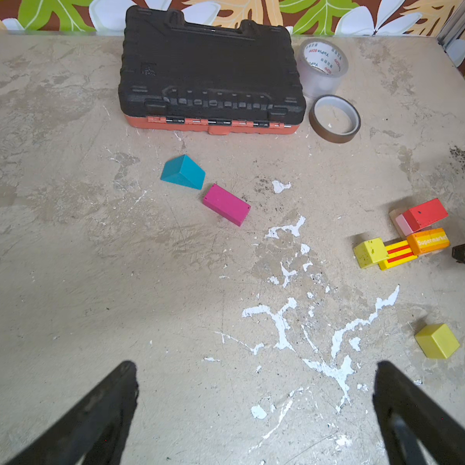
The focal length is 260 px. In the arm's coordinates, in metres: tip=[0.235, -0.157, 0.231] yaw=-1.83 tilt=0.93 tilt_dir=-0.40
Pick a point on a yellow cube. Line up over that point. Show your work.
Yellow cube: pixel (437, 341)
Spot straight below the gripper: (214, 371)
Error right in the picture ≈ 0.272 m
Error up in the picture ≈ 0.029 m
Picture right, in the arm's axes = (cos(yaw), sin(yaw)) = (cos(-1.83), sin(-1.83)) = (-0.256, -0.967)
Picture up, in the arm's axes = (-sin(yaw), cos(yaw)) = (0.967, -0.256)
Move = error right * picture right + error up * picture up = 0.272 * (-0.256, -0.967) + 0.029 * (0.967, -0.256) = (-0.042, -0.270) m
New position = tip + move = (0.235, -0.157) + (-0.042, -0.270) = (0.193, -0.427) m
Length of the move = sqrt((-0.042)^2 + (-0.270)^2) = 0.273 m
Lined up already (within 0.02 m)? 0.273 >= 0.02, so no
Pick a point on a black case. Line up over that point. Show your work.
Black case: pixel (194, 70)
Spot straight below the gripper: (214, 371)
Error right in the picture ≈ -0.056 m
Error up in the picture ≈ 0.362 m
Picture right, in the arm's axes = (cos(yaw), sin(yaw)) = (cos(-1.83), sin(-1.83)) = (-0.256, -0.967)
Picture up, in the arm's axes = (-sin(yaw), cos(yaw)) = (0.967, -0.256)
Move = error right * picture right + error up * picture up = -0.056 * (-0.256, -0.967) + 0.362 * (0.967, -0.256) = (0.364, -0.039) m
New position = tip + move = (0.235, -0.157) + (0.364, -0.039) = (0.599, -0.196) m
Length of the move = sqrt(0.364^2 + (-0.039)^2) = 0.366 m
Lined up already (within 0.02 m)? 0.366 >= 0.02, so no
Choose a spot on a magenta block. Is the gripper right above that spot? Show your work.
Magenta block: pixel (220, 200)
Spot straight below the gripper: (214, 371)
Error right in the picture ≈ -0.006 m (measured in the arm's xy plane; from this camera angle, the point appears right of the landing spot)
Error up in the picture ≈ 0.193 m
Picture right, in the arm's axes = (cos(yaw), sin(yaw)) = (cos(-1.83), sin(-1.83)) = (-0.256, -0.967)
Picture up, in the arm's axes = (-sin(yaw), cos(yaw)) = (0.967, -0.256)
Move = error right * picture right + error up * picture up = -0.006 * (-0.256, -0.967) + 0.193 * (0.967, -0.256) = (0.188, -0.044) m
New position = tip + move = (0.235, -0.157) + (0.188, -0.044) = (0.423, -0.201) m
Length of the move = sqrt(0.188^2 + (-0.044)^2) = 0.193 m
Lined up (within 0.02 m)? 0.193 >= 0.02, so no
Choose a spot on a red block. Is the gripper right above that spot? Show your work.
Red block: pixel (429, 212)
Spot straight below the gripper: (214, 371)
Error right in the picture ≈ 0.293 m
Error up in the picture ≈ 0.190 m
Picture right, in the arm's axes = (cos(yaw), sin(yaw)) = (cos(-1.83), sin(-1.83)) = (-0.256, -0.967)
Picture up, in the arm's axes = (-sin(yaw), cos(yaw)) = (0.967, -0.256)
Move = error right * picture right + error up * picture up = 0.293 * (-0.256, -0.967) + 0.190 * (0.967, -0.256) = (0.109, -0.332) m
New position = tip + move = (0.235, -0.157) + (0.109, -0.332) = (0.344, -0.489) m
Length of the move = sqrt(0.109^2 + (-0.332)^2) = 0.349 m
Lined up (within 0.02 m)? 0.349 >= 0.02, so no
